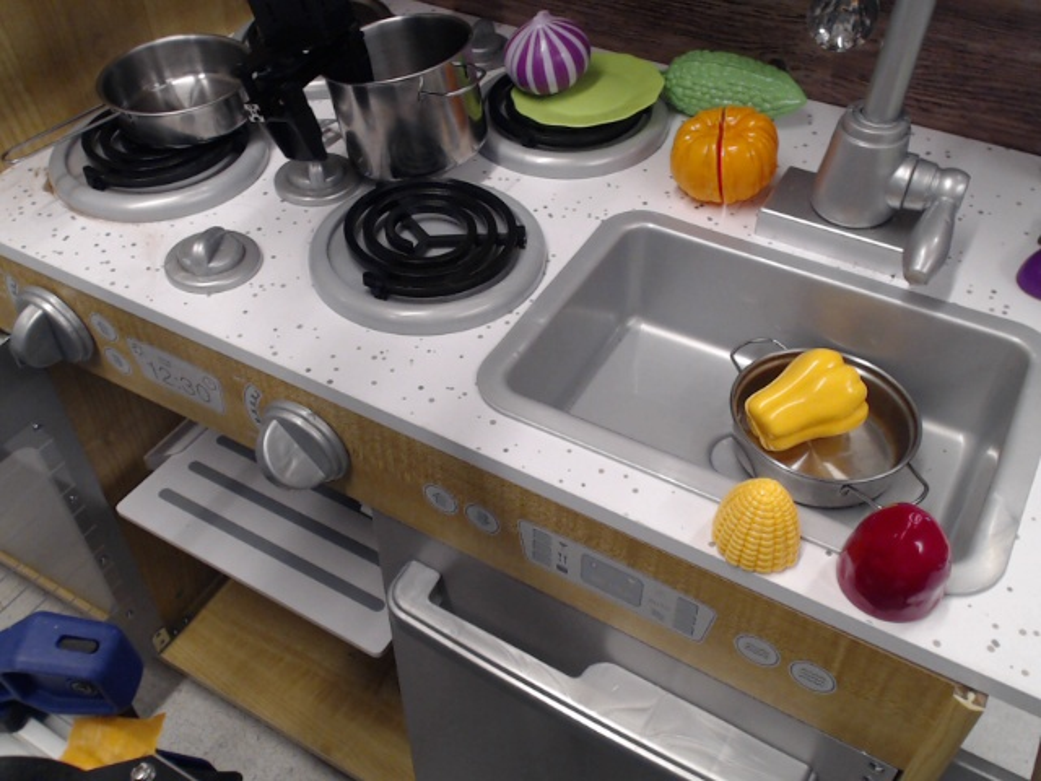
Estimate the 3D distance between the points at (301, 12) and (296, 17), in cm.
0.5
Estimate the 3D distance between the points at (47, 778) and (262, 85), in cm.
38.1
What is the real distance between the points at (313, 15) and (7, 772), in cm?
39.2
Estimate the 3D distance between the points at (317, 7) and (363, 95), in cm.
8.3
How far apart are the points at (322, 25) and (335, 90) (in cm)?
8.1
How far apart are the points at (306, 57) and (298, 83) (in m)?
0.031
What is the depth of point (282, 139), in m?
0.564
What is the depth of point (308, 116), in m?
0.547
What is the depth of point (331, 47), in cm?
56.9
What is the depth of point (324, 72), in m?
0.592
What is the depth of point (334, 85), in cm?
59.6
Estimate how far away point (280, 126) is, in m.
0.560
